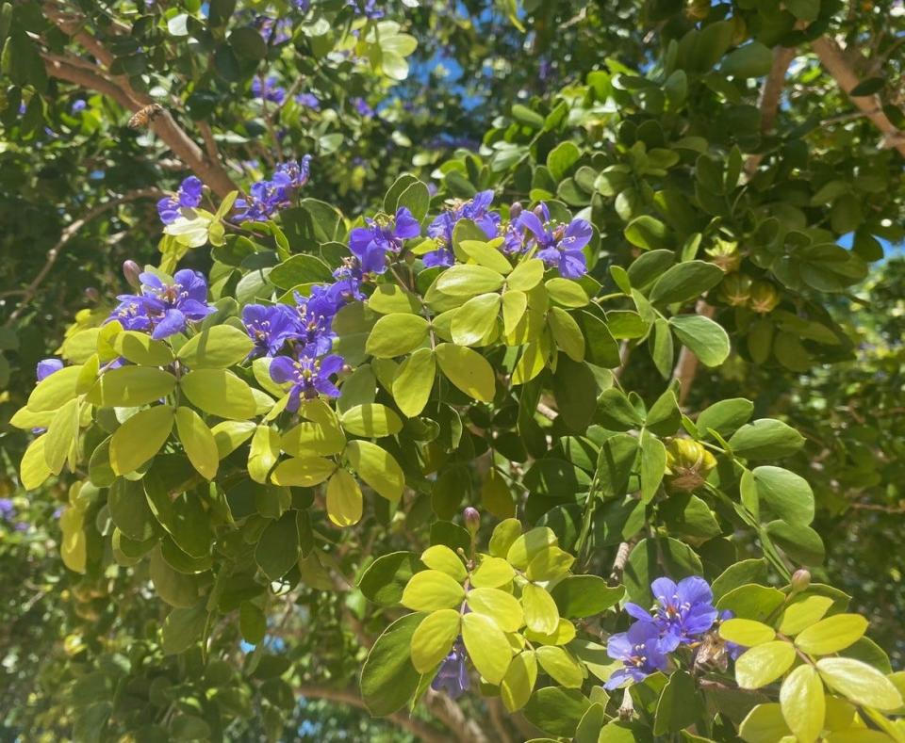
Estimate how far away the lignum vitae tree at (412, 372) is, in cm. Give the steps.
Edge pixels: (0, 114), (903, 114)
True size ~ 35.6 cm
Apparent size = 903 - 0 = 903 px
Focal length ~ 780 px
Depth = focal length * true size / apparent size = 780 * 35.6 / 903 = 30.8 cm
